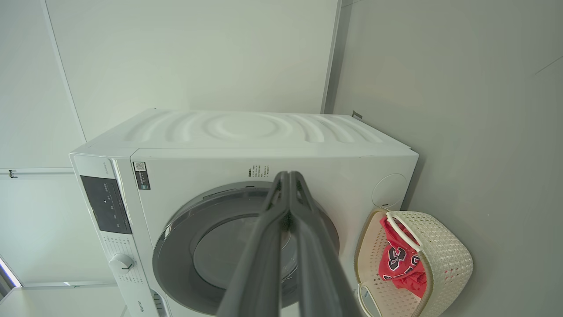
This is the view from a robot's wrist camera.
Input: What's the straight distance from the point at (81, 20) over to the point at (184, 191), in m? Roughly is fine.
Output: 0.88m
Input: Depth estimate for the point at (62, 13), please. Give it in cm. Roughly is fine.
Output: 75cm
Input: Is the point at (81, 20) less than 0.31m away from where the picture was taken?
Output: No
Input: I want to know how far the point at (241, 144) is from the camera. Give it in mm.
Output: 519mm
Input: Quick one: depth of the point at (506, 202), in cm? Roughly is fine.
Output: 37cm
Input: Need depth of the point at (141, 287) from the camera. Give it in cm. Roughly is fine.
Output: 61cm
